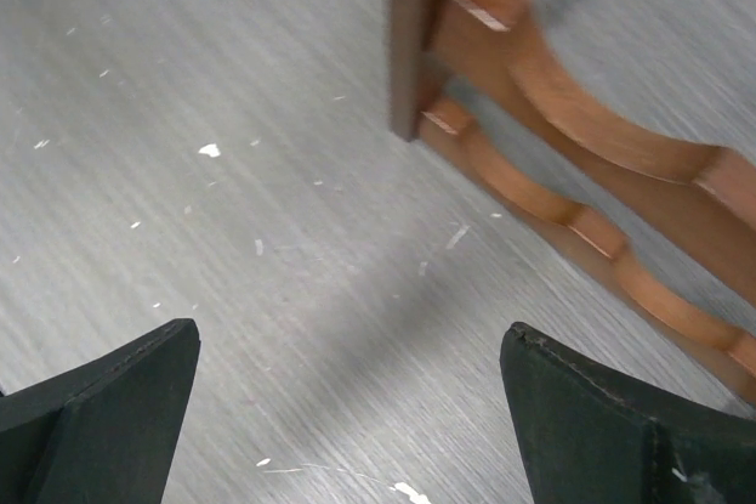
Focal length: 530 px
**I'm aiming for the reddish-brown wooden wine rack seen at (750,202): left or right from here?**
right

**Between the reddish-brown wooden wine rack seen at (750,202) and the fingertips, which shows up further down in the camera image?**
the fingertips

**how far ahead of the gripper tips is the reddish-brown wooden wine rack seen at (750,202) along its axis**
0.023 m

